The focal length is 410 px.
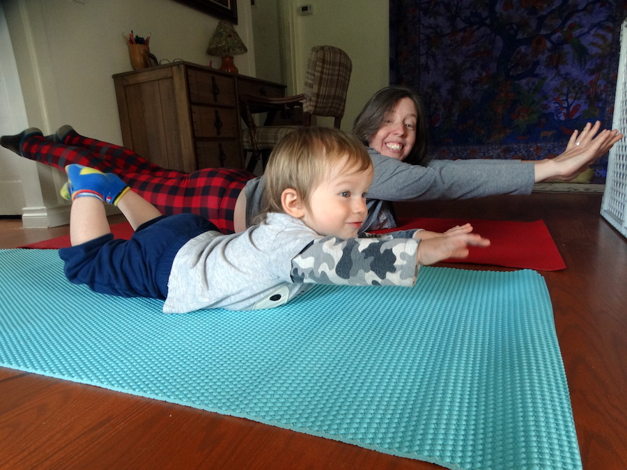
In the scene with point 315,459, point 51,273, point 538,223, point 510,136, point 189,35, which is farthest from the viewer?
point 510,136

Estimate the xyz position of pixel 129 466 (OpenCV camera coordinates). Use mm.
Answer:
(-186, 235, 411)

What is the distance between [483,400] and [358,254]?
0.82 feet

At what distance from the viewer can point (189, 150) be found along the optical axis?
7.11 feet

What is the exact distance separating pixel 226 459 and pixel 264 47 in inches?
161

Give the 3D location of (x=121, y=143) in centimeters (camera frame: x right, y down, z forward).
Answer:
(-108, -52, 228)

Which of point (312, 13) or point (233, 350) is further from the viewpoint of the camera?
point (312, 13)

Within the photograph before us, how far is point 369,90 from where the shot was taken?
381 cm

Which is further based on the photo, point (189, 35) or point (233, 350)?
point (189, 35)

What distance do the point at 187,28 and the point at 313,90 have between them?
970mm

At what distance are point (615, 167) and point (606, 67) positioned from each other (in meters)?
2.02

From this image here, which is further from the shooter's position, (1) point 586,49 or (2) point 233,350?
(1) point 586,49

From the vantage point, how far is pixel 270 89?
2.87 meters

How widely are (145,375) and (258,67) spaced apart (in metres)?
3.90

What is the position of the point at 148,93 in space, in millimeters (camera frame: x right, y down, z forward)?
(-889, -763, 2186)

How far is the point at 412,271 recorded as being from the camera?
58 centimetres

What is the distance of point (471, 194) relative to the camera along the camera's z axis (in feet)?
3.85

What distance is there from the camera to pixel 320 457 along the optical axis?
0.41 metres

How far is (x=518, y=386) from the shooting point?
50cm

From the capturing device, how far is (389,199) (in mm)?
1286

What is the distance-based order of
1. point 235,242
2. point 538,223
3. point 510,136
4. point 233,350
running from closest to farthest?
point 233,350
point 235,242
point 538,223
point 510,136

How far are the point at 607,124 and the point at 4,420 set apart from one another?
12.6 ft

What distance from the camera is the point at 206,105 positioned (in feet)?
7.44
